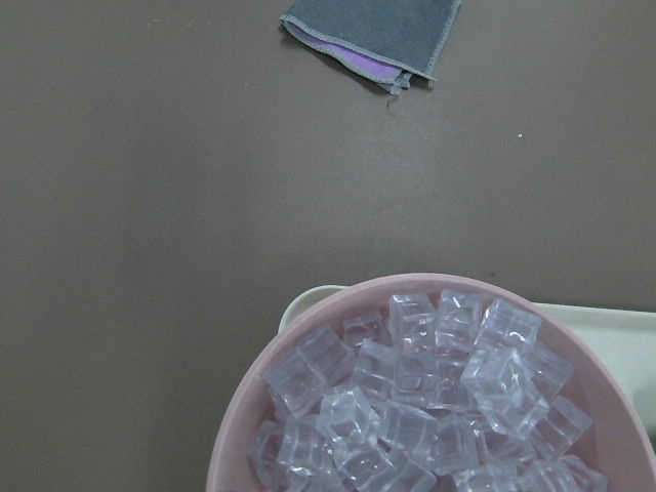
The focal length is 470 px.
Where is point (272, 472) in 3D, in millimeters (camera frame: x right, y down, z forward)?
(-29, 116, 242)

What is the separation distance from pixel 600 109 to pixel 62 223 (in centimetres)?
43.2

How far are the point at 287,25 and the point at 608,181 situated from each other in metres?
0.289

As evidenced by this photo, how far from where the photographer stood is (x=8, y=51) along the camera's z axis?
15.01 inches

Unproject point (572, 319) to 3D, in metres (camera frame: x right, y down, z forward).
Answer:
(0.170, 0.052, 0.330)

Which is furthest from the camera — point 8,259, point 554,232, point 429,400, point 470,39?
point 470,39

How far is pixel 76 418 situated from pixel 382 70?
33.6cm

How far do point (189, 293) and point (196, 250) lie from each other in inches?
1.23

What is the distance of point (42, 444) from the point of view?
0.290 meters

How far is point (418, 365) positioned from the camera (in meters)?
0.240

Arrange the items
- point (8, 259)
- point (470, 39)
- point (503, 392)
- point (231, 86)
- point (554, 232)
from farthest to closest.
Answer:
point (470, 39) → point (231, 86) → point (554, 232) → point (8, 259) → point (503, 392)

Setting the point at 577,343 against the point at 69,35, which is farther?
the point at 69,35

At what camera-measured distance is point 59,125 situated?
36.2 centimetres

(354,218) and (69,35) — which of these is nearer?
(354,218)

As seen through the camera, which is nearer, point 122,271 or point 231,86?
point 122,271

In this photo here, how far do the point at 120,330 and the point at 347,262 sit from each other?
0.160m

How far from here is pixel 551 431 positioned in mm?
239

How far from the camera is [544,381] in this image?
23.2cm

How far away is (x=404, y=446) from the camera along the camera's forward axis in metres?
0.236

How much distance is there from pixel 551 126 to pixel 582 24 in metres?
0.118

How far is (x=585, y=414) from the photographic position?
24.1 cm

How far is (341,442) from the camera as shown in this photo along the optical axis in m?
0.224

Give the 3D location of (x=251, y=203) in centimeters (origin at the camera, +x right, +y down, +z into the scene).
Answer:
(-5.7, -3.0, 35.0)
